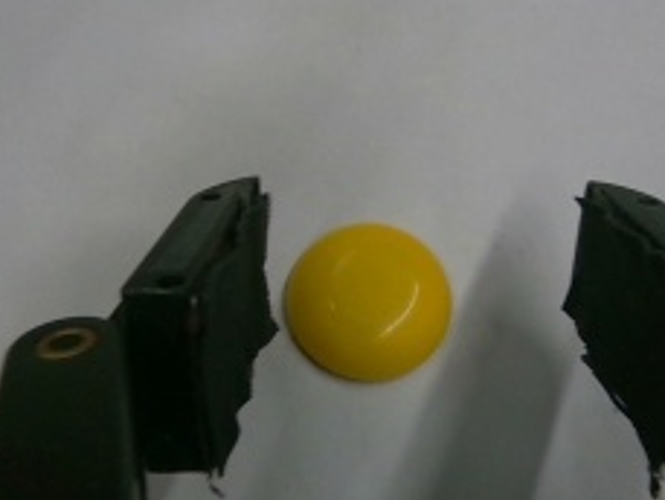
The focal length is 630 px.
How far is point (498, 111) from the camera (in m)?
0.135
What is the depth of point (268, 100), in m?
0.133
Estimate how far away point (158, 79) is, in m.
0.134
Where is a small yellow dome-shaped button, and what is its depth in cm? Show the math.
Pixel: (373, 300)
Endpoints: (311, 246), (426, 361)
Size in pixels = sqrt((426 - 311)^2 + (361 - 246)^2) = 163 px
Real size: about 2.8 cm
Depth = focal length * real size / size in pixels = 630 * 2.8 / 163 = 10.8 cm
